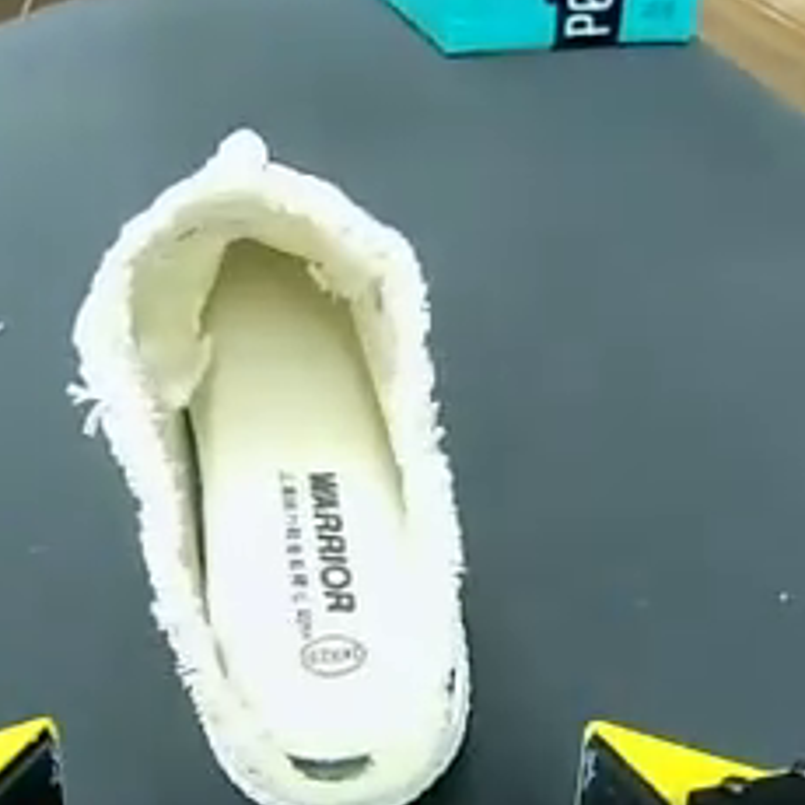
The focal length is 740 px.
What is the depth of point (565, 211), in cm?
34.9
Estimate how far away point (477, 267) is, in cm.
32.6
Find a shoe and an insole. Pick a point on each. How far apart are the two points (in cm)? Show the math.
Shoe: pixel (250, 327), depth ~ 25.9 cm
Insole: pixel (327, 652), depth ~ 19.6 cm
Offset across the image ~ 10.2 cm
Depth offset = 25.9 - 19.6 = 6.3 cm
Total distance = sqrt(offset across the image**2 + depth offset**2) = sqrt(10.2**2 + 6.3**2) = 12.0 cm
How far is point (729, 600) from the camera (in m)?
0.219
